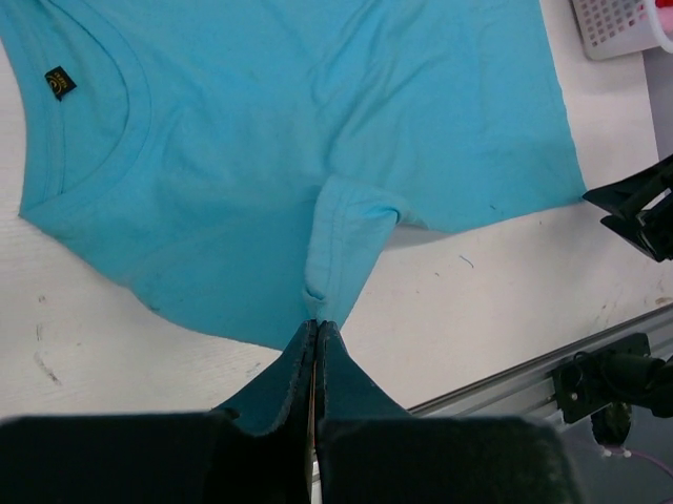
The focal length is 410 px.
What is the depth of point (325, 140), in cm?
38.7
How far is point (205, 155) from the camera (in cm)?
33.9
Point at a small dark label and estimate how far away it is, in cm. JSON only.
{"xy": [59, 80], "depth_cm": 29.6}
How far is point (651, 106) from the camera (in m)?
0.660
